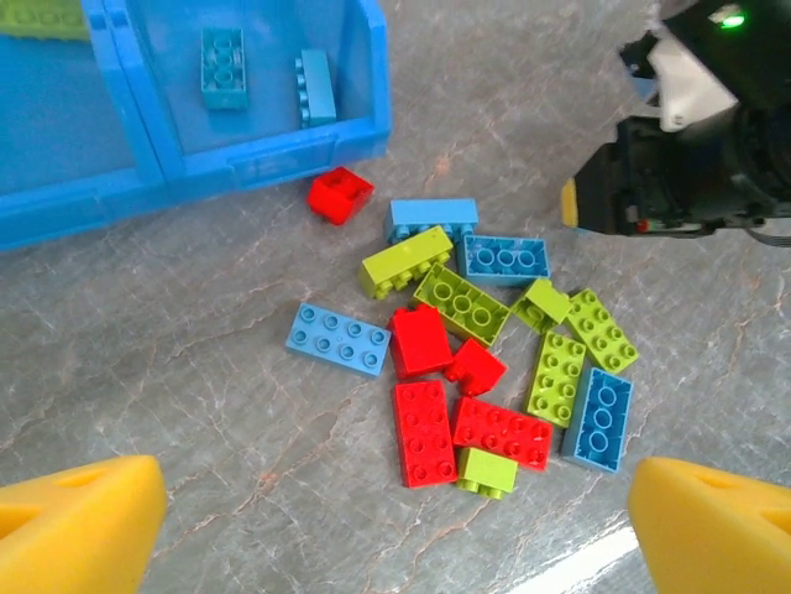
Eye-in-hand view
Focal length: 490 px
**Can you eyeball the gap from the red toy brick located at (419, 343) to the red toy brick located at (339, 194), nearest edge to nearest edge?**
approx. 7.5 cm

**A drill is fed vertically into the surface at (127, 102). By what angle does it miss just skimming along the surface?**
approx. 30°

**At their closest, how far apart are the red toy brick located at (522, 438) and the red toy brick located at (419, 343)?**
approx. 2.3 cm

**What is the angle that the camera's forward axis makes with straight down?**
approx. 22°

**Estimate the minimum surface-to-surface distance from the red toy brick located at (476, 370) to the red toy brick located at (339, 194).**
approx. 11.7 cm

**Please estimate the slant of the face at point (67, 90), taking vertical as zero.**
approx. 89°

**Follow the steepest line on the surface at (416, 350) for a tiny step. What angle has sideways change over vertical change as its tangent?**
approx. 89°

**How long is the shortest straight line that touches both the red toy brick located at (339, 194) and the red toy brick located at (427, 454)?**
approx. 11.9 cm

